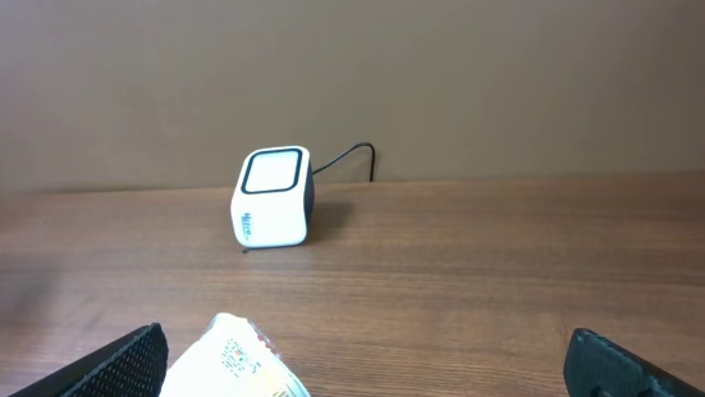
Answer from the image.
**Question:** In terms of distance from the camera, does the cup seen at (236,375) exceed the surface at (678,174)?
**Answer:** No.

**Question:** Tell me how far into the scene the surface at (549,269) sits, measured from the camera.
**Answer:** Around 39.9 cm.

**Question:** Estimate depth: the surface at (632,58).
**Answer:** Around 49.1 cm.

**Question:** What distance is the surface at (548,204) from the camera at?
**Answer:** Around 51.1 cm.

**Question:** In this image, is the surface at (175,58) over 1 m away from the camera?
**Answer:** No.

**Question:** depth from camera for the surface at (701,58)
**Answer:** Around 47.5 cm.

